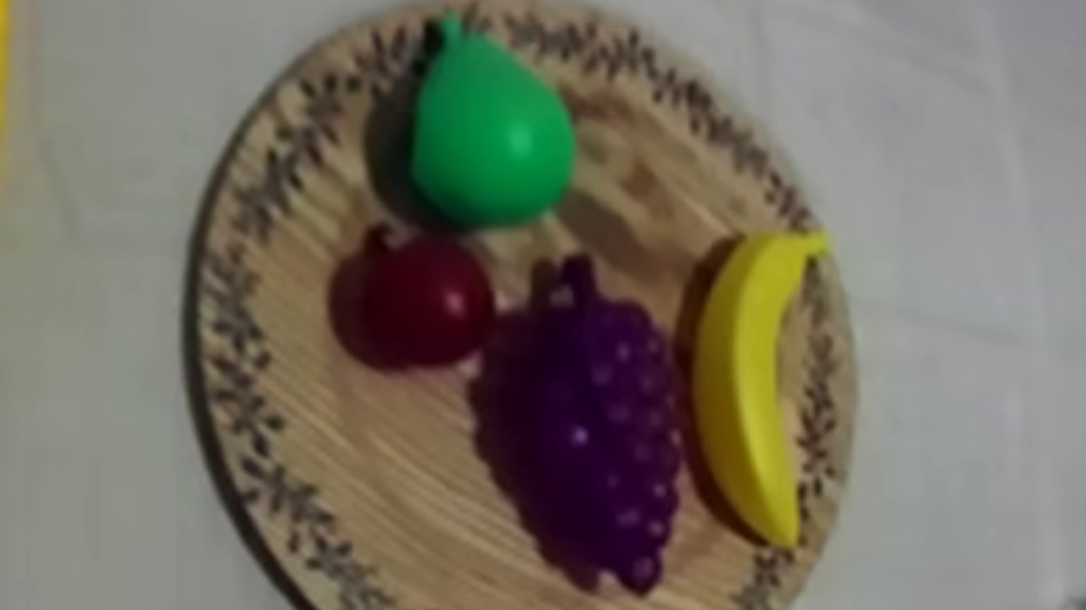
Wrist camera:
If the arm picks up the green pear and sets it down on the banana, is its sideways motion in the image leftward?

No

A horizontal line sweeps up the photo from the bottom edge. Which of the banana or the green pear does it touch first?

The banana

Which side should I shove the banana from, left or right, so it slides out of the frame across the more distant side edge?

Right

